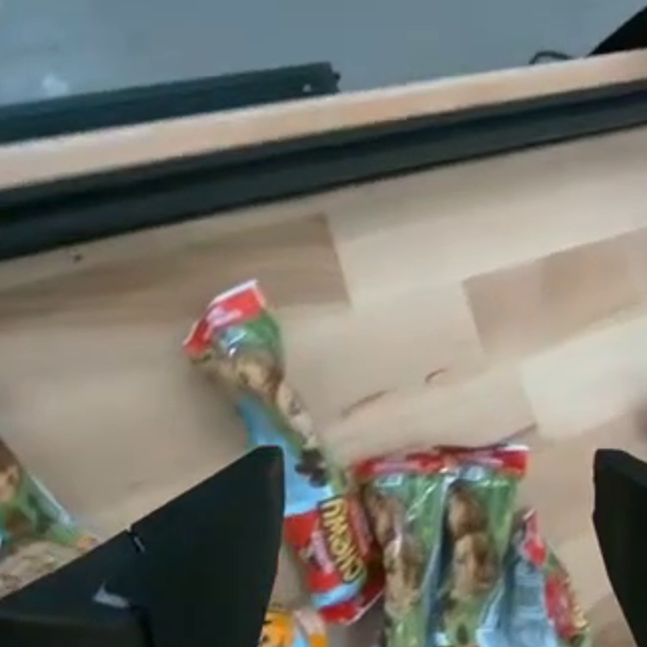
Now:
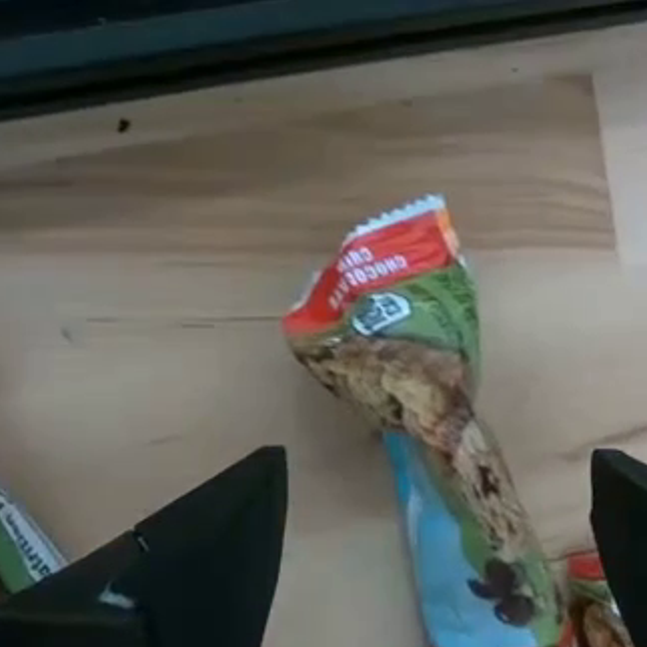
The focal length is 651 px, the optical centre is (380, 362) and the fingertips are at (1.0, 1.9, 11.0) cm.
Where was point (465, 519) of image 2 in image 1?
[287, 430]
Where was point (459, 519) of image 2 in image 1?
[284, 432]
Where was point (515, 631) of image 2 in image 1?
[322, 490]
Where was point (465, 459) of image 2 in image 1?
[282, 399]
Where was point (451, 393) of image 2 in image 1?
[271, 371]
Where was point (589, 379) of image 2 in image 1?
[346, 369]
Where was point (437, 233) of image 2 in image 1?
[255, 298]
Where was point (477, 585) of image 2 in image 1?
[298, 467]
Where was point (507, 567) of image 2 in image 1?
[312, 453]
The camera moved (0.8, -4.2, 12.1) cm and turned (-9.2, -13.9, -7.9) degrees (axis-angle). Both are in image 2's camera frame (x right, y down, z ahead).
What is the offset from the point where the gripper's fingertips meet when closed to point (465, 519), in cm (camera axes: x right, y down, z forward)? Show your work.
Same point in image 1: (287, 430)
Lens distortion: small
Without the rotation = (287, 430) rotated by (9.2, 13.9, 7.9) degrees = (444, 322)
Shift in y = 322 - 519 = -197 px
Pixels from centre = 322 - 362 = -40 px
Depth = (focal length × move down - pixels from centre × move ahead) / shift = (651 × (-4.2) - (-40) × 12.1) / (-197) = (-2734.2 - (-484)) / (-197) = -2250.2 / (-197) = 11.4 cm
Right of the camera = (x - centre x) × depth / focal length = (465 - 380) × 11.4 / 651 = 1.5 cm
Down from the camera = (y - centre y) × depth / focal length = (519 - 362) × 11.4 / 651 = 2.7 cm
Offset = (right, down, depth) - fingertips = (1.5, 2.7, 11.4) - (1.0, 1.9, 11.0) = (0.5, 0.8, 0.4) cm
Would closing now pinch that exact spot? yes
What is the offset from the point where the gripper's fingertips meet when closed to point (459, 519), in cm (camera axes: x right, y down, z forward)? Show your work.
Same point in image 1: (284, 432)
Lens distortion: small
Without the rotation = (284, 432) rotated by (9.2, 13.9, 7.9) degrees = (441, 324)
Shift in y = 324 - 519 = -195 px
Pixels from centre = 324 - 362 = -38 px
Depth = (focal length × move down - pixels from centre × move ahead) / shift = (651 × (-4.2) - (-38) × 12.1) / (-195) = (-2734.2 - (-459.8)) / (-195) = -2274.4 / (-195) = 11.7 cm
Right of the camera = (x - centre x) × depth / focal length = (459 - 380) × 11.7 / 651 = 1.4 cm
Down from the camera = (y - centre y) × depth / focal length = (519 - 362) × 11.7 / 651 = 2.8 cm
Offset = (right, down, depth) - fingertips = (1.4, 2.8, 11.7) - (1.0, 1.9, 11.0) = (0.4, 0.9, 0.7) cm
Would closing now pinch that exact spot? maybe
